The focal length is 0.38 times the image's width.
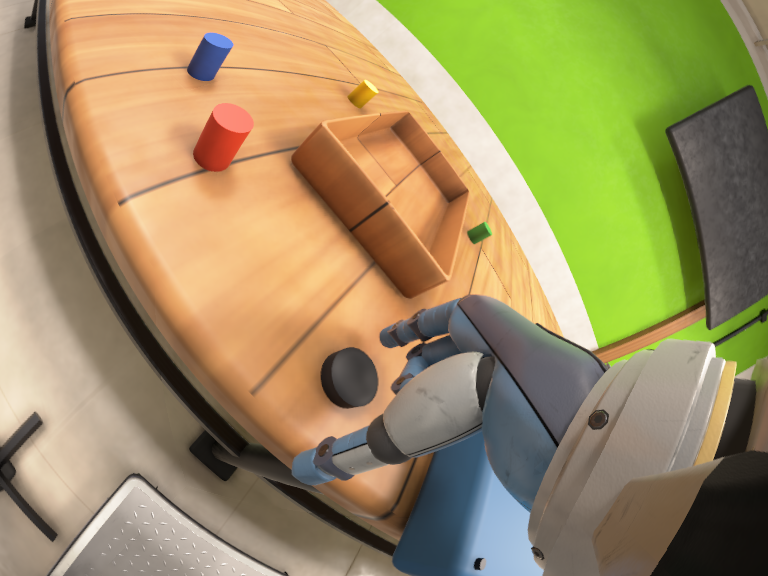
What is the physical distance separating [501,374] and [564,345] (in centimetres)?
1.9

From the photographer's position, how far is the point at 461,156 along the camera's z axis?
0.763m

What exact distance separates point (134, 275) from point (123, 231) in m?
0.023

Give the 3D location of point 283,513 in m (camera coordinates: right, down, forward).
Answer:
(-0.312, 0.701, 0.679)

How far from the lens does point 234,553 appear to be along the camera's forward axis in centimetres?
40.2

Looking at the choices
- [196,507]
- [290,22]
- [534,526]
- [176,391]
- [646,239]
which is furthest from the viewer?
[646,239]

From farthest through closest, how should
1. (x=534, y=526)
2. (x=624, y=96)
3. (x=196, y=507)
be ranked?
(x=624, y=96), (x=196, y=507), (x=534, y=526)

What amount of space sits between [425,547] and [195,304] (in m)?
0.184

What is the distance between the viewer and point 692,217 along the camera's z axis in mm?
1065

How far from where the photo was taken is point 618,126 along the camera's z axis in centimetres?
113.0

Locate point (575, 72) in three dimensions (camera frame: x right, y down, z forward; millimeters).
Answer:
(1097, -1234, 1087)

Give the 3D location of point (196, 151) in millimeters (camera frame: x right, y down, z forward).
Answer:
(-116, -84, 141)

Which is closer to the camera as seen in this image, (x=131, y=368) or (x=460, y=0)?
(x=131, y=368)

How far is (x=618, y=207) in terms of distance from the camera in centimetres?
136.3

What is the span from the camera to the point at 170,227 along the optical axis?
0.398 feet

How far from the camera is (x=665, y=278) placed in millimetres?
1381

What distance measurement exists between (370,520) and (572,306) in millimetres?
2148

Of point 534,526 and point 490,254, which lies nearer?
point 534,526

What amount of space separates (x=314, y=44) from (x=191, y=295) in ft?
1.595

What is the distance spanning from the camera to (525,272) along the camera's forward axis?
760 mm

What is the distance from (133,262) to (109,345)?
0.755 m

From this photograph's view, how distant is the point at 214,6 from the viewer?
207 mm

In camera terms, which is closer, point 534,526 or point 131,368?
point 534,526
